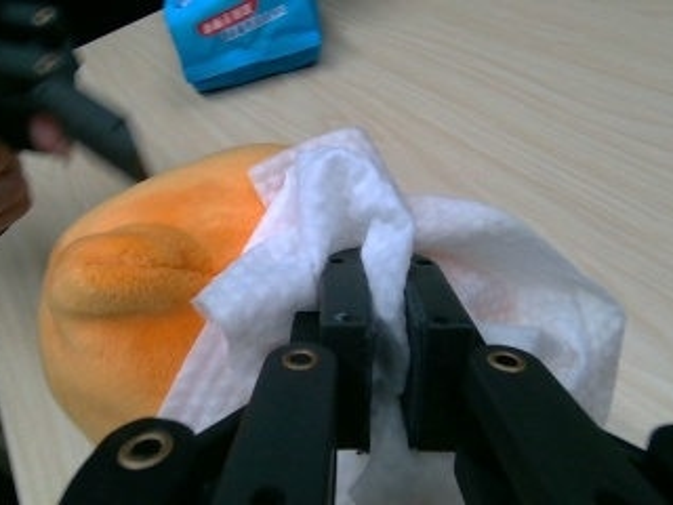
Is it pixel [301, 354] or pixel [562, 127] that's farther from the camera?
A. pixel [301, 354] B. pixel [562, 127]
B
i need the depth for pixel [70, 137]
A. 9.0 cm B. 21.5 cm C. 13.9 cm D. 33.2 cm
C
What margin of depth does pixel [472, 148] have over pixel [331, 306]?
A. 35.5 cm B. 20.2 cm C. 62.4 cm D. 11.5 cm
B
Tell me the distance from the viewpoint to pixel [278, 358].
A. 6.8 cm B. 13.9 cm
A
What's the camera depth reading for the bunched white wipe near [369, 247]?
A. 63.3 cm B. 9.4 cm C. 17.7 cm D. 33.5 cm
B
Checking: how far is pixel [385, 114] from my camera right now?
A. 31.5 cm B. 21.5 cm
A
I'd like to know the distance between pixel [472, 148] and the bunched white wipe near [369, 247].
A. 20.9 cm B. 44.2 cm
A
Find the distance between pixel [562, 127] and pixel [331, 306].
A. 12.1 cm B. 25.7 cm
B
